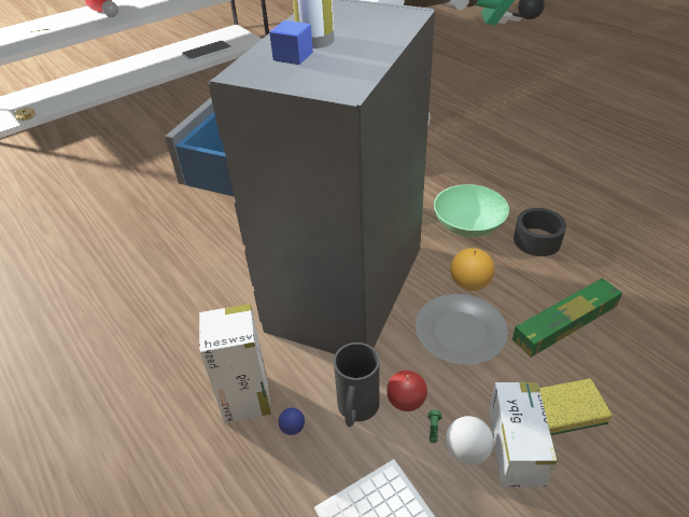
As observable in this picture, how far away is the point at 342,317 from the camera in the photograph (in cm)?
90.9

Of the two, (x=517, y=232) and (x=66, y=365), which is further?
(x=517, y=232)

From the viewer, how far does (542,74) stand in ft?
5.573

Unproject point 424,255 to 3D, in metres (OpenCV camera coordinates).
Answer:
(0.160, -0.005, 1.153)

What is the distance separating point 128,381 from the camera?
963 millimetres

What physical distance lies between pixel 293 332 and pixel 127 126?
2.957 feet

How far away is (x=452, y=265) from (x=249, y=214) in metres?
0.409

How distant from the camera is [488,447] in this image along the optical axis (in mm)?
795

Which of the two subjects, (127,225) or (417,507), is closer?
(417,507)

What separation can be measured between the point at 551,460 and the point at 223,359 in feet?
1.494

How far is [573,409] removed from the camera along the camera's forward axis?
85.9cm

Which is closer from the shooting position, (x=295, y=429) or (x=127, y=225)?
(x=295, y=429)

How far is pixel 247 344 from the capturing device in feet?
2.571

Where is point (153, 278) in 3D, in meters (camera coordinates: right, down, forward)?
(-0.372, 0.039, 1.139)

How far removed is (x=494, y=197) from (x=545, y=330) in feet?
1.189

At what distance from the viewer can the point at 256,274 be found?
36.32 inches

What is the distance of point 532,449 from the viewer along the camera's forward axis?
762 millimetres
